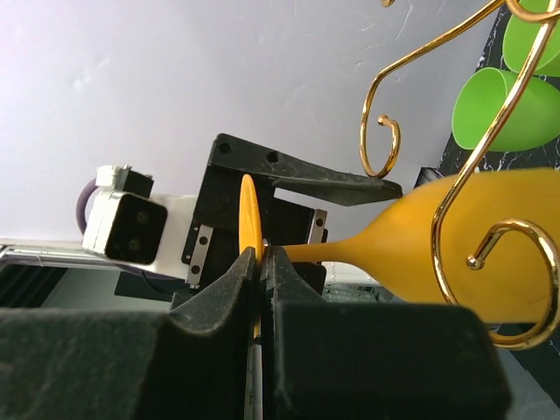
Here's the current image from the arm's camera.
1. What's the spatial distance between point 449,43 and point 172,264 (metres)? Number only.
0.645
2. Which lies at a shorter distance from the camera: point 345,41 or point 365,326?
point 365,326
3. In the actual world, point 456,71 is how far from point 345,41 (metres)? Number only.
0.224
